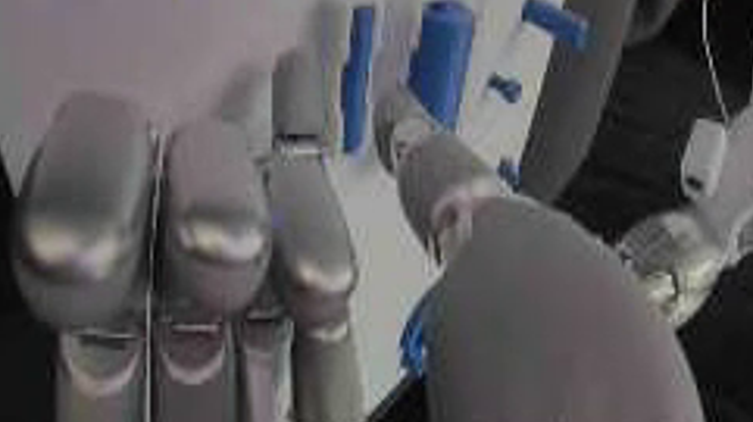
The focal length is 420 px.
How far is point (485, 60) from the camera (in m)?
0.242
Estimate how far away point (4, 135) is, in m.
0.084
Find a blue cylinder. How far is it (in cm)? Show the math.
Position in the image: (435, 73)
Endpoints: (412, 55), (467, 66)
Size in the image = √((467 - 412)² + (66 - 55)²) = 56 px
Real size ≈ 2.3 cm
Distance = focal length · real size / size in the image = 420 · 2.3 / 56 = 17.2 cm
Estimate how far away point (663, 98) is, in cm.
176.4
